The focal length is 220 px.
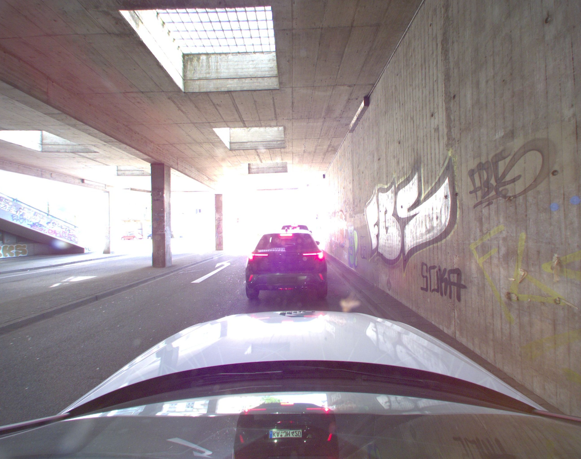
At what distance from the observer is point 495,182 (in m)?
2.19

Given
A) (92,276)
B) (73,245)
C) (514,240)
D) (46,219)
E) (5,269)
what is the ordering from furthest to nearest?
(73,245) > (46,219) > (5,269) > (92,276) > (514,240)

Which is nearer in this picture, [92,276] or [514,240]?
[514,240]

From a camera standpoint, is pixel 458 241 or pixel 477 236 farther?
pixel 458 241

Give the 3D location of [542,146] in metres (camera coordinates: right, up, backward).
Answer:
(2.03, 0.66, -1.78)

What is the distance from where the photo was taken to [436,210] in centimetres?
311

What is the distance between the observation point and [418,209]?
3.55 metres

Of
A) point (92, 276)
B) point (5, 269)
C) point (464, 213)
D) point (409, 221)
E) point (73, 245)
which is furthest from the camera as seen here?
point (73, 245)

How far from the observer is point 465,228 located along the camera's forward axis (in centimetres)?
261

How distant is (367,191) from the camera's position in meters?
5.93

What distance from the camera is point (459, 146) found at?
2.65m

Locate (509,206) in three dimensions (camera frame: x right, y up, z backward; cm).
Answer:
(204, 20, -207)

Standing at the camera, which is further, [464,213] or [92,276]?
[92,276]

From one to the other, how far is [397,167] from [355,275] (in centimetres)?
356

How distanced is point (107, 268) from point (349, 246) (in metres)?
10.0

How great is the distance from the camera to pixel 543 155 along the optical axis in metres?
1.76

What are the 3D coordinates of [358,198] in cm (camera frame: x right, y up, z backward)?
(200, 90, -677)

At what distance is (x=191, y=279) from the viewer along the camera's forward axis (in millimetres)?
6781

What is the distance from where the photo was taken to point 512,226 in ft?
6.74

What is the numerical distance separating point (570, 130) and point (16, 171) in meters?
17.8

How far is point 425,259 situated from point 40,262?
17.7 metres

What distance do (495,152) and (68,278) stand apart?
11.1 meters

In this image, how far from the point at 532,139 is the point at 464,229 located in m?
1.09
